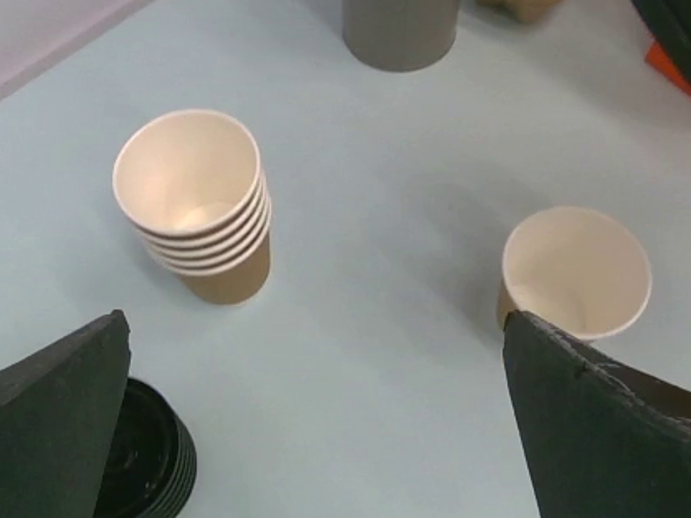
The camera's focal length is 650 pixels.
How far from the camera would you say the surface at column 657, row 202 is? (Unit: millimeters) Approximately 515 mm
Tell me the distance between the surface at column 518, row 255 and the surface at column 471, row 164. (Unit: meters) Approximately 0.125 m
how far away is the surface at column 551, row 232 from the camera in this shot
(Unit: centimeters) Approximately 42.8 cm
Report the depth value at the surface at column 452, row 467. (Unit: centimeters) Approximately 43.0 cm
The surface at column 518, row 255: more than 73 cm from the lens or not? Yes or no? No
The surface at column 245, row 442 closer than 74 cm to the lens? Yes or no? Yes
